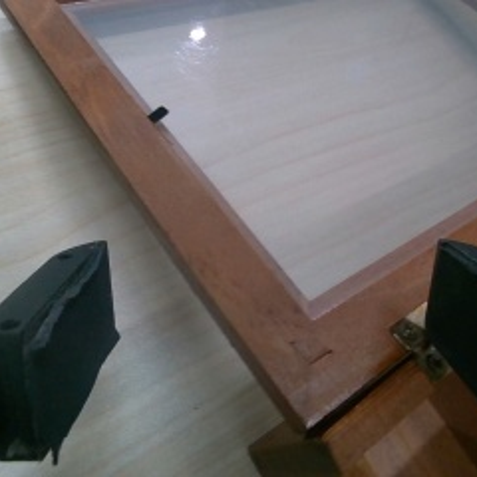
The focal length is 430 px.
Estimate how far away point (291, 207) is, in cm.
17.5
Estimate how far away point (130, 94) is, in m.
0.132
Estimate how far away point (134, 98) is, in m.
0.134
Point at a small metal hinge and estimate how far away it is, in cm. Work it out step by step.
Position in the image: (408, 332)
Endpoints: (408, 319), (437, 378)
Size in the image = sqrt((437 - 408)**2 + (378 - 319)**2) = 66 px
Actual size ~ 1.3 cm
Depth = focal length * actual size / size in the image = 430 * 1.3 / 66 = 8.5 cm
